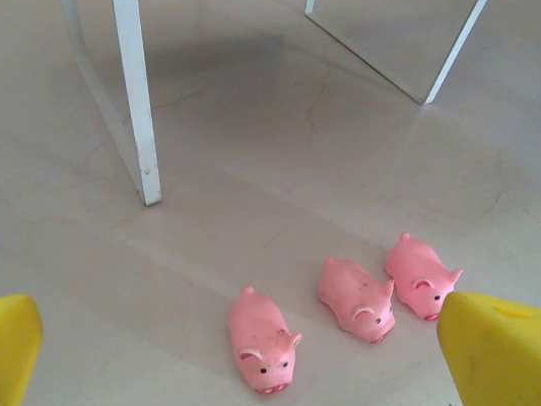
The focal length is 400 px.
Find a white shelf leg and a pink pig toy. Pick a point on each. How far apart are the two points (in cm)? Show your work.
White shelf leg: pixel (442, 72), depth ≈ 36.0 cm
Pink pig toy: pixel (264, 343), depth ≈ 19.3 cm
Difference in the image plane ≈ 24.5 cm
Depth difference = 36.0 - 19.3 = 16.7 cm
Distance = √(difference in the image plane² + depth difference²) = √(24.5² + 16.7²) = 29.7 cm
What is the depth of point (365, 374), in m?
0.21
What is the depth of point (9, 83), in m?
0.36
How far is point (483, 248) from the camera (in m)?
0.27
